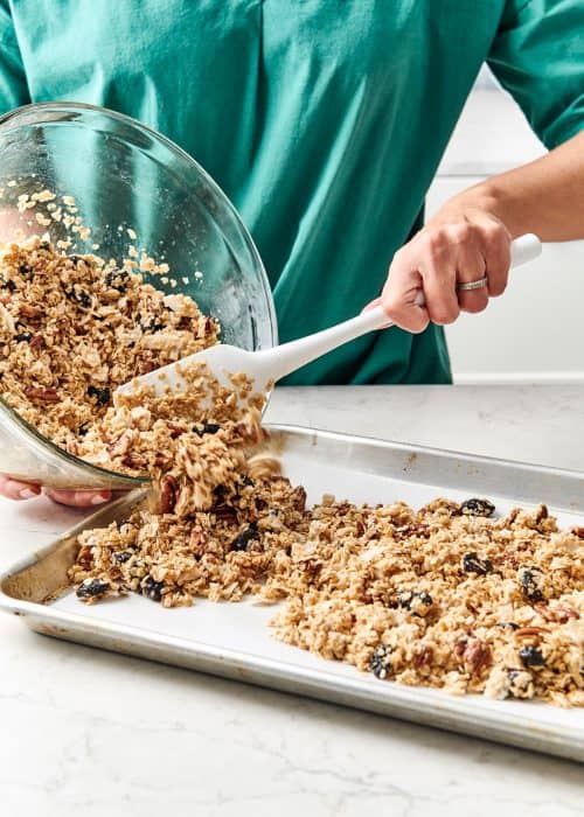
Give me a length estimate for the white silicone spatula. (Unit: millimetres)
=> The overall length of the white silicone spatula works out to 283 millimeters.
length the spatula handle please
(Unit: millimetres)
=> Along its longest axis, the spatula handle measures 191 millimeters.
